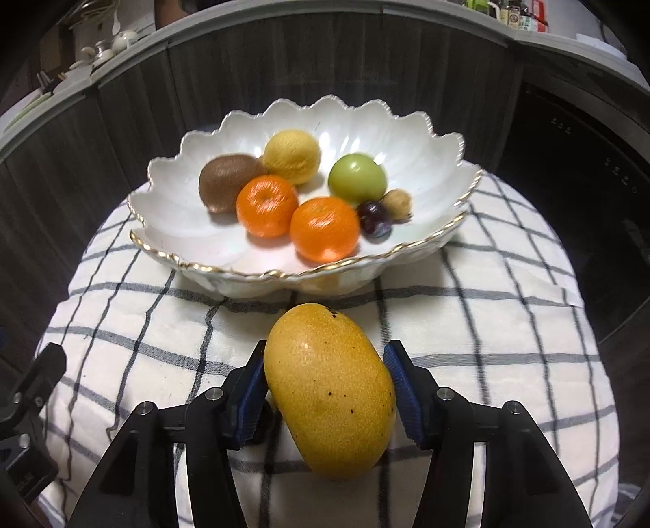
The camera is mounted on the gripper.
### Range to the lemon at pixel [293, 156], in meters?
Depth: 0.196 m.

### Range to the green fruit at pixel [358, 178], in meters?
Depth: 0.173 m.

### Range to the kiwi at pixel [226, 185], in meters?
Depth: 0.179 m.

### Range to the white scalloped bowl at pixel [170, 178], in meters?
Depth: 0.194 m.

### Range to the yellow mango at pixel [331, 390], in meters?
Depth: 0.083 m.

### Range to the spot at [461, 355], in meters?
Depth: 0.136 m.

